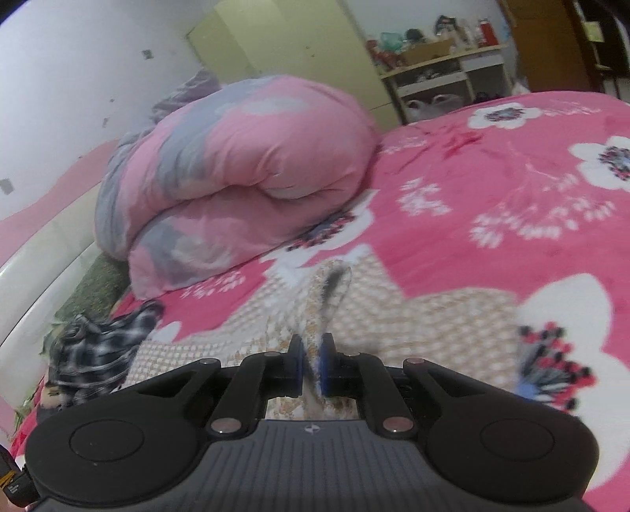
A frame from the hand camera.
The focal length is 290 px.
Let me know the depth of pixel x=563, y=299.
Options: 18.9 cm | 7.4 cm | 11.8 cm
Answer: 18.9 cm
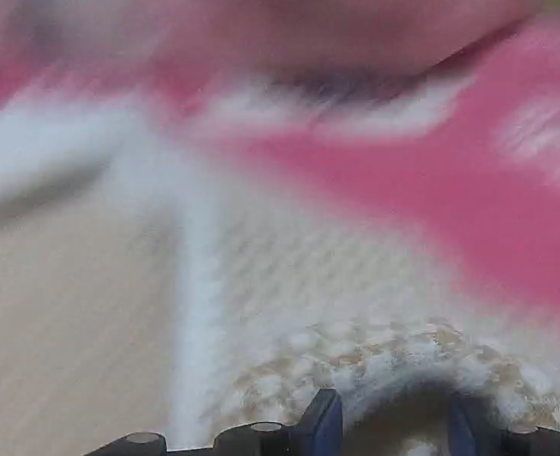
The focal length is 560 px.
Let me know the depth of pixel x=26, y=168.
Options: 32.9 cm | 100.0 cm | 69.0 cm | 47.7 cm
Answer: 32.9 cm
